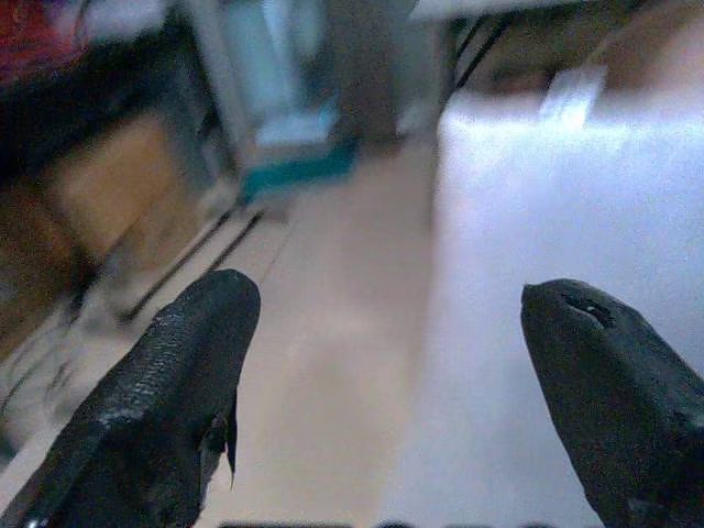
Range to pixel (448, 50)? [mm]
918mm.

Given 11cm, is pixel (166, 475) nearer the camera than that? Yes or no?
Yes.

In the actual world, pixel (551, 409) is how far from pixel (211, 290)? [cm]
Around 6.9cm, point to point.

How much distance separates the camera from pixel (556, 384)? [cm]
About 8.7cm from the camera.

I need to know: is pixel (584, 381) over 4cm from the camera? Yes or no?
Yes.

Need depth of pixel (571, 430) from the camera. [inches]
It's about 3.2in away.

